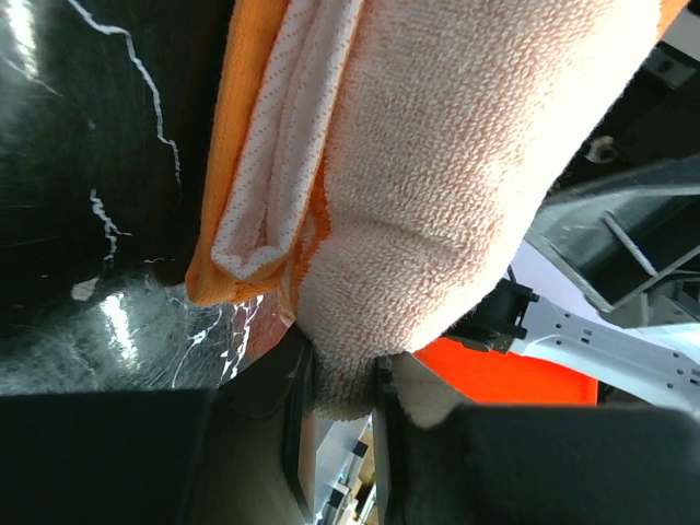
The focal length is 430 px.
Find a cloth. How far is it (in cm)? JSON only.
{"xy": [465, 103], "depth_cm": 8.7}
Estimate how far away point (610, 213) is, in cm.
16.3
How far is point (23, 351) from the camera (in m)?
0.088
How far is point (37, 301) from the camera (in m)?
0.086
